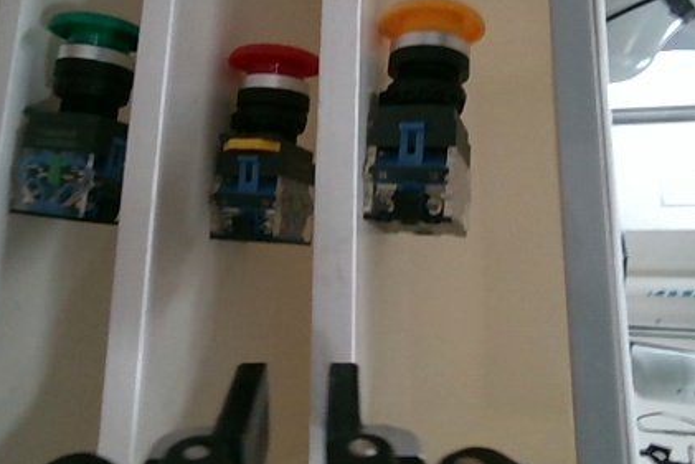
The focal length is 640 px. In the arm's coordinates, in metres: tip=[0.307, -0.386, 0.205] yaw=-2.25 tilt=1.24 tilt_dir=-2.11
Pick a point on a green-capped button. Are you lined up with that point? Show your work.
Green-capped button: pixel (80, 127)
Where the gripper would land if it went straight down: (300, 401)
Gap right in the image: about 0.035 m (measured parallel to the ground, though from here the point appears left of the landing spot)
Gap up in the image: about 0.079 m
Image right, in the arm's axes = (cos(yaw), sin(yaw)) = (cos(-2.25), sin(-2.25)) = (-0.628, -0.778)
Image up, in the arm's axes = (-sin(yaw), cos(yaw)) = (0.778, -0.628)
Move = gap right * image right + gap up * image up = 0.035 * (-0.628, -0.778) + 0.079 * (0.778, -0.628) = (0.039, -0.077) m
New position = tip + move = (0.307, -0.386) + (0.039, -0.077) = (0.346, -0.463) m
Distance to move = sqrt(0.039^2 + (-0.077)^2) = 0.086 m
Lined up (within 0.02 m)? 0.086 >= 0.02, so no
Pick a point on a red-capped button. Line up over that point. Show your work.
Red-capped button: pixel (264, 146)
Where the gripper would land if it went straight down: (300, 401)
Gap right in the image: about 0.060 m (measured parallel to the ground, though from here the point appears left of the landing spot)
Gap up in the image: about 0.072 m
Image right, in the arm's axes = (cos(yaw), sin(yaw)) = (cos(-2.25), sin(-2.25)) = (-0.628, -0.778)
Image up, in the arm's axes = (-sin(yaw), cos(yaw)) = (0.778, -0.628)
Move = gap right * image right + gap up * image up = 0.060 * (-0.628, -0.778) + 0.072 * (0.778, -0.628) = (0.018, -0.092) m
New position = tip + move = (0.307, -0.386) + (0.018, -0.092) = (0.325, -0.478) m
Distance to move = sqrt(0.018^2 + (-0.092)^2) = 0.094 m
Lined up to begin with (within 0.02 m)? 0.094 >= 0.02, so no
